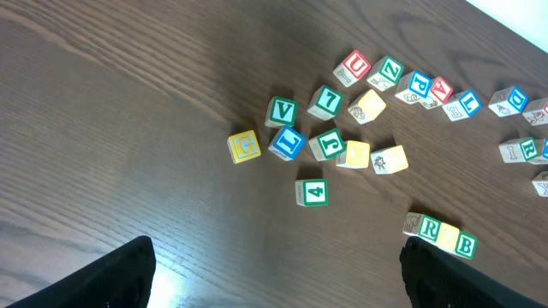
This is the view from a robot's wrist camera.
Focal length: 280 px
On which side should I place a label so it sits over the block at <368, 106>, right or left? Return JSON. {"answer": "right"}
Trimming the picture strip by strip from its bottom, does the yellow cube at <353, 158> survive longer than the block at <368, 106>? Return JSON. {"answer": "no"}
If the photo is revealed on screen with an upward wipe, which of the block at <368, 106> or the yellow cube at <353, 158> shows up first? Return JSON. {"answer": "the yellow cube"}
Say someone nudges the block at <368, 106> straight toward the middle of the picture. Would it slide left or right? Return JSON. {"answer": "left"}
